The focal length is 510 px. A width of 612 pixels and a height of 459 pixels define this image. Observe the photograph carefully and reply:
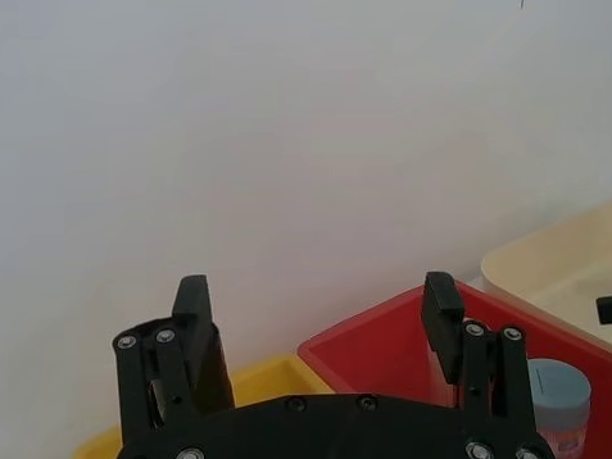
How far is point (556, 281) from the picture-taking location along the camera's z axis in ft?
1.959

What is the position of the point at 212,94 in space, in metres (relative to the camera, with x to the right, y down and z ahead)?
(-0.070, -0.101, 0.381)

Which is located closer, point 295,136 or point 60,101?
point 60,101

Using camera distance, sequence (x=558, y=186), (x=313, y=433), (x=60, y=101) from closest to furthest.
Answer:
(x=313, y=433) → (x=60, y=101) → (x=558, y=186)

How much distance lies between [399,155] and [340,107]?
87 millimetres

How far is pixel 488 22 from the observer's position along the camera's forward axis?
50.7 centimetres

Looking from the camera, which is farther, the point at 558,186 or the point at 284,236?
the point at 558,186

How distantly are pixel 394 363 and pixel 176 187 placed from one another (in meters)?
0.267

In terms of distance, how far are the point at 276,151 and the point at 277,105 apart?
3.7cm

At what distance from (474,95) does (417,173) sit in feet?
0.344

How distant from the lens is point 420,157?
1.667 feet

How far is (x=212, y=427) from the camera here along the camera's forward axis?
0.366ft

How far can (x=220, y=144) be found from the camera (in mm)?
391

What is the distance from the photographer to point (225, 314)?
44.2 cm

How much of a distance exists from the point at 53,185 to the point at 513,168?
490 millimetres

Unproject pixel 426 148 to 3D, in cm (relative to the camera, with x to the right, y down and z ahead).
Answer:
(12.2, -8.2, 51.0)

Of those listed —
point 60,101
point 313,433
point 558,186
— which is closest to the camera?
point 313,433

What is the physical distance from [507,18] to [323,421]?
0.524 metres

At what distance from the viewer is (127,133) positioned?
353 millimetres

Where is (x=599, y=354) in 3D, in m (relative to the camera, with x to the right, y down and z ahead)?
(0.229, 0.097, 0.387)

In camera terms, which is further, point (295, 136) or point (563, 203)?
point (563, 203)

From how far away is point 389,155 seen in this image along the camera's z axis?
48.6cm

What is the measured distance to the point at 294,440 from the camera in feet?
0.351
